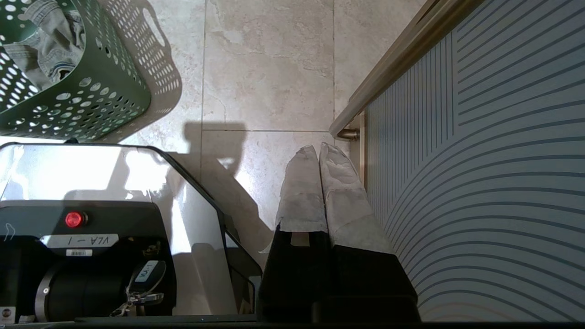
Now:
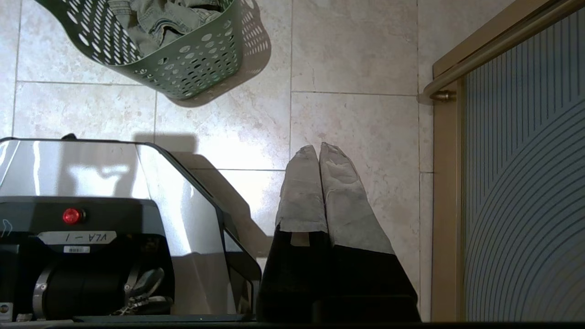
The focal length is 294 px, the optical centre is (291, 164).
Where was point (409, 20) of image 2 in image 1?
[325, 54]
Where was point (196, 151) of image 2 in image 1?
hidden
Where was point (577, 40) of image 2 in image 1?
[422, 101]
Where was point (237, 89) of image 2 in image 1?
[147, 129]
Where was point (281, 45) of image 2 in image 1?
[192, 82]
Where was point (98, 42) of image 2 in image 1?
out of view
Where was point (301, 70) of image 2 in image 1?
[213, 108]
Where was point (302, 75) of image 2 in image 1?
[214, 113]
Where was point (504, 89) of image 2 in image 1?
[387, 137]
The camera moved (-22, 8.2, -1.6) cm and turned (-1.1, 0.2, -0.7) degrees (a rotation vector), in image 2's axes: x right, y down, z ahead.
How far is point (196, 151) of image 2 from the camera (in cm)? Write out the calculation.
Same point in image 1: hidden, so can't triangulate
Depth by eye ≈ 71.8 cm
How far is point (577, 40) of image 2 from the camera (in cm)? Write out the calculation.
Same point in image 1: (422, 101)
Lens distortion: too large to triangulate
Depth by eye ≈ 39.2 cm
